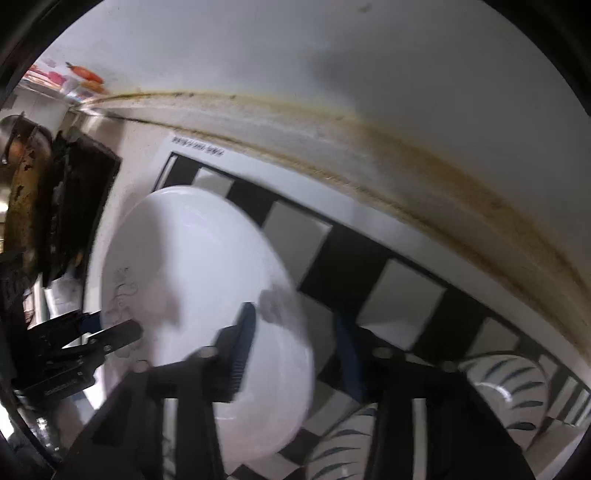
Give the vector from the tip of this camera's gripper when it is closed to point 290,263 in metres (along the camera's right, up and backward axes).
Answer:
(-0.003, 0.028, -0.004)

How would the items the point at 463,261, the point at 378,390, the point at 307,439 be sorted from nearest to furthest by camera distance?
the point at 378,390, the point at 463,261, the point at 307,439

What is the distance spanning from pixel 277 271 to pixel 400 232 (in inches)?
2.70

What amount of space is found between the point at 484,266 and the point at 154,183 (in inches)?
10.25

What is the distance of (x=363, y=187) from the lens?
0.12 meters

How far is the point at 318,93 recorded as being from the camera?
6.8 centimetres

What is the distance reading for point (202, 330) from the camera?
0.472ft

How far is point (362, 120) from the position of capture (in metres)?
0.07

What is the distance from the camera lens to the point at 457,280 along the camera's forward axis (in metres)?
0.10

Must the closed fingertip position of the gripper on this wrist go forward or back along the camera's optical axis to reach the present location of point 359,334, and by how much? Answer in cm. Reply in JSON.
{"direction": "back", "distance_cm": 4.0}

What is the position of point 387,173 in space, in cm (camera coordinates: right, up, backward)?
(4.0, 3.2, -8.9)

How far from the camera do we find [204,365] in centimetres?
6.8

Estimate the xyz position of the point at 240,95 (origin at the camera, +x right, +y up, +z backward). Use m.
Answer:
(-0.026, 0.074, -0.091)

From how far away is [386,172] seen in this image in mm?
89

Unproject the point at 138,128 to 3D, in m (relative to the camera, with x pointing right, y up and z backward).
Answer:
(-0.185, 0.144, -0.198)

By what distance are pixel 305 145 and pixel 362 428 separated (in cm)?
17.3

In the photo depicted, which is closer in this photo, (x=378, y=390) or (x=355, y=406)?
(x=378, y=390)

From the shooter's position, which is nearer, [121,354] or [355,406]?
[355,406]

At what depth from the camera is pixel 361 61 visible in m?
0.04

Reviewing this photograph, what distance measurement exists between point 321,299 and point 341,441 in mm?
109

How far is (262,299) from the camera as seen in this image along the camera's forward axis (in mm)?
117

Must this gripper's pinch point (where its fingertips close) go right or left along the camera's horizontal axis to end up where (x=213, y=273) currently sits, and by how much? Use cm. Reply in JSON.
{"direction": "left", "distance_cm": 5.1}

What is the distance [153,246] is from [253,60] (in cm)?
14.4

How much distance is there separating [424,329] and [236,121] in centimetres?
15.7

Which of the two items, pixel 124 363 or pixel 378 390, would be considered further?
pixel 124 363

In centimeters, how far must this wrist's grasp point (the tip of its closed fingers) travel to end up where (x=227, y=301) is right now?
4.2

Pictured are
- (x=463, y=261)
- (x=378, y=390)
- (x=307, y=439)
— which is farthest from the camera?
(x=307, y=439)
